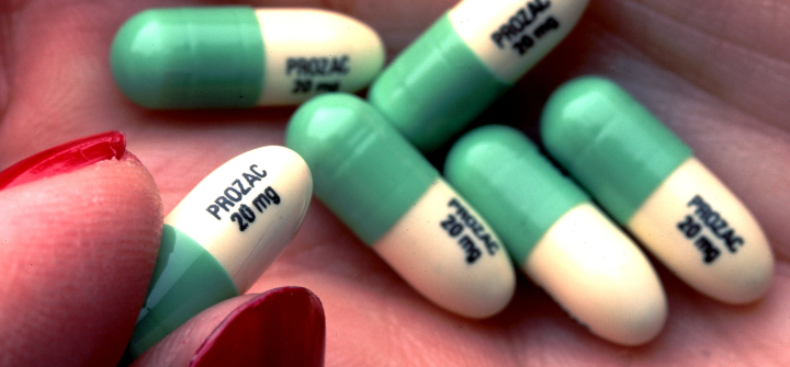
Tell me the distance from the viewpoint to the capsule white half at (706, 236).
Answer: Around 0.049 metres.
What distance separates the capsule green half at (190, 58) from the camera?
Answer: Depth: 0.050 metres.
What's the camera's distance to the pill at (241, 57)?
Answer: Maybe 0.051 metres.
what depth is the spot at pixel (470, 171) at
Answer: 0.051 metres.
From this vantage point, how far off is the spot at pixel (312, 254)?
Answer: It's roughly 0.051 metres from the lens.
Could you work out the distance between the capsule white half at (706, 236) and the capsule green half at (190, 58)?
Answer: Just about 0.030 metres.
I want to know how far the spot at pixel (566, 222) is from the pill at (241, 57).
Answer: ~0.020 metres
